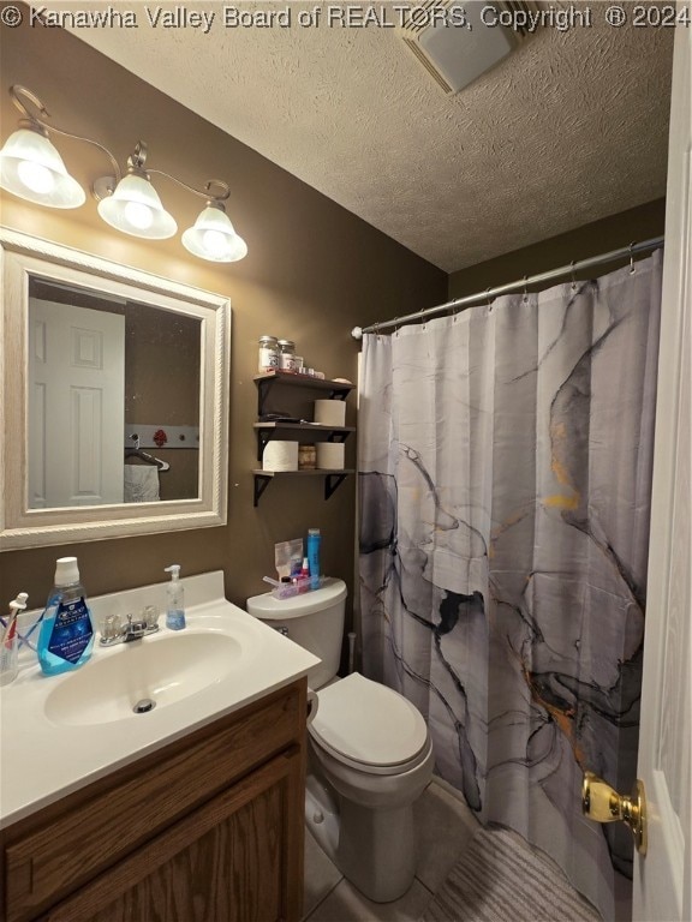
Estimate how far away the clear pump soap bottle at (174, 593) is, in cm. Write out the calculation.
Opposite edges: (174, 564), (175, 630)
Physical span ≈ 20.1 cm
Span in the image = √((175 - 174)² + (630 - 564)²) = 66 px
Focal length ≈ 370 px
Depth = focal length × physical span / span in the image = 370 × 20.1 / 66 = 112.7 cm
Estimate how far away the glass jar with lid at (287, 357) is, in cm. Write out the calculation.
Opposite edges: (285, 339), (288, 371)
Physical span ≈ 12.1 cm
Span in the image = √((288 - 285)² + (371 - 339)²) = 32 px
Depth = focal length × physical span / span in the image = 370 × 12.1 / 32 = 139.9 cm
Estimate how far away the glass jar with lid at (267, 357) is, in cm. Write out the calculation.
Opposite edges: (267, 335), (266, 373)
Physical span ≈ 13.6 cm
Span in the image = √((267 - 266)² + (373 - 335)²) = 38 px
Depth = focal length × physical span / span in the image = 370 × 13.6 / 38 = 132.4 cm
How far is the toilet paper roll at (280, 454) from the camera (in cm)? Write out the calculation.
Opposite edges: (262, 457), (298, 457)
Physical span ≈ 13.3 cm
Span in the image = 298 - 262 = 36 px
Depth = focal length × physical span / span in the image = 370 × 13.3 / 36 = 136.7 cm
